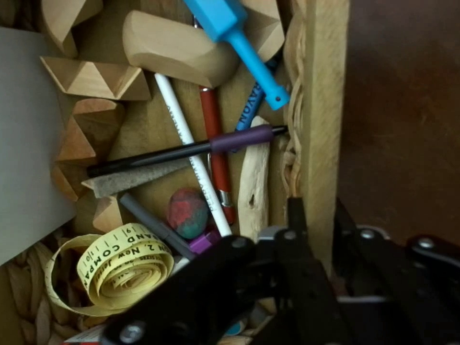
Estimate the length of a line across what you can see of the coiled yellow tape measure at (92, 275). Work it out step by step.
Physical size ~ 7.9 cm
Edges: (46, 287), (172, 256)
Size in pixels = sqrt((172 - 46)**2 + (287 - 256)**2) = 130 px
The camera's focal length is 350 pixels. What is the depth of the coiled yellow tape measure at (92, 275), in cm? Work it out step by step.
Distance from the camera = focal length * physical size / size in pixels = 350 * 7.9 / 130 = 21.3 cm
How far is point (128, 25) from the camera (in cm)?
18.7
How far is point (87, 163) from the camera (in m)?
0.218
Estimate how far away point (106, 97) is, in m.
0.201
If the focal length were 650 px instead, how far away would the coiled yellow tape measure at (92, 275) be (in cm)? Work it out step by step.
Distance from the camera = focal length * physical size / size in pixels = 650 * 7.9 / 130 = 39.5 cm
